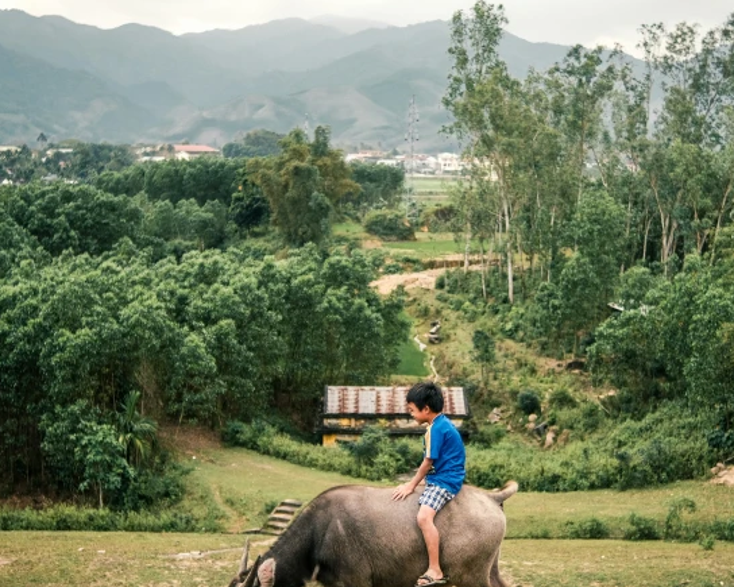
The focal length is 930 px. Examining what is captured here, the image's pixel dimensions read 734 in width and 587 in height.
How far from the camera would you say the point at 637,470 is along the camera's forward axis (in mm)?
28183

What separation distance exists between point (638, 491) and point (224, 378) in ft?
49.6

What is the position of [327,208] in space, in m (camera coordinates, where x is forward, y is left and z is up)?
(67.34, 2.88, 6.16)

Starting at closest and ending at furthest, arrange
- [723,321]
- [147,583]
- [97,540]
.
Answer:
1. [147,583]
2. [97,540]
3. [723,321]

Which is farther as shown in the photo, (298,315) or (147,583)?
(298,315)

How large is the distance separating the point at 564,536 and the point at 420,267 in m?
49.0

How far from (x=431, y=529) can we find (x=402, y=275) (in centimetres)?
5725

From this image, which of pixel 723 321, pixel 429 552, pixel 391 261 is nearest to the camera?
pixel 429 552

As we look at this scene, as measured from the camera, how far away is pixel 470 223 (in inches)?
2405

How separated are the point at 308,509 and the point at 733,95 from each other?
5513cm

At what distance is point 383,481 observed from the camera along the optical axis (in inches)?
1187

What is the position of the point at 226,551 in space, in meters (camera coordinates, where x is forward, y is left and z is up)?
(20.38, 3.10, -5.67)

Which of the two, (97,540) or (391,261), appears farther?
(391,261)

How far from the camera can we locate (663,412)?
3270 cm

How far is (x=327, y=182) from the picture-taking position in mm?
73897

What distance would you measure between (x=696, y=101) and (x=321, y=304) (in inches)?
1340

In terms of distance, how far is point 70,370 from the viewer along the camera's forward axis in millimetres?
25868

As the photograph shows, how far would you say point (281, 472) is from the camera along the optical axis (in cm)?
3006

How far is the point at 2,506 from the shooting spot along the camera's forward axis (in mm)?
24985

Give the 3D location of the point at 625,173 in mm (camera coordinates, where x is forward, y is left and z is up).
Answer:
(56265, -15806, 7346)

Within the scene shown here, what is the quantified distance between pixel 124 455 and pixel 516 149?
3244 cm

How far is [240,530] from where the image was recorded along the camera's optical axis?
2405cm
